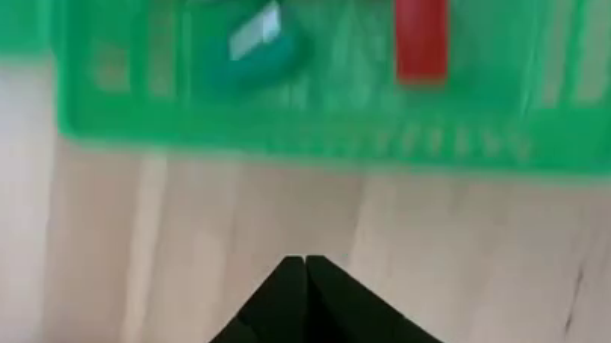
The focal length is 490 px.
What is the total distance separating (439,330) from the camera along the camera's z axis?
179 millimetres

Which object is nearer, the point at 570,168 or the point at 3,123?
the point at 570,168

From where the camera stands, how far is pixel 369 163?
176 millimetres

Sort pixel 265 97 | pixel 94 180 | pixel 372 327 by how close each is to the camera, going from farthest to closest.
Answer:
pixel 94 180 → pixel 265 97 → pixel 372 327

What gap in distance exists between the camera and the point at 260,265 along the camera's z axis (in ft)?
0.638

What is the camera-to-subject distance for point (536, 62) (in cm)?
16.4

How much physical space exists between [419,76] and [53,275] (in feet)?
0.618

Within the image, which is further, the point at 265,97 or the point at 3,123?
the point at 3,123

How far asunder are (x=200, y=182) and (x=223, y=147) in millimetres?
21

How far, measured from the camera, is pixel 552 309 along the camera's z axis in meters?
0.170

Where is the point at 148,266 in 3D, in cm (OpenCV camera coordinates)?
(-6.9, 4.2, 20.9)

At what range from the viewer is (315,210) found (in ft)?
0.613

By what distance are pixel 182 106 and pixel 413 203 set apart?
3.81 inches

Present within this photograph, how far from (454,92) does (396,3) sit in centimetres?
3.5

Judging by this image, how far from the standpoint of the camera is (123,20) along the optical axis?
0.561 ft

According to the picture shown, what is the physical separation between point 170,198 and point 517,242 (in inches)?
5.27

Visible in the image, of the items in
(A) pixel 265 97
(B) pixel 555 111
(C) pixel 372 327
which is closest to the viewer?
(C) pixel 372 327

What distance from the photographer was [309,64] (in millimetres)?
181

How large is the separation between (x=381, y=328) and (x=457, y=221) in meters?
0.111

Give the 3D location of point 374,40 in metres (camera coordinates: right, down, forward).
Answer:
(0.023, -0.045, 0.175)

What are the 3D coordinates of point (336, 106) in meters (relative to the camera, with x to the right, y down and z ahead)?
(0.011, -0.023, 0.180)

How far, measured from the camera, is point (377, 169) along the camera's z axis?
7.13 inches

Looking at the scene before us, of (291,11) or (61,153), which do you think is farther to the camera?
(61,153)
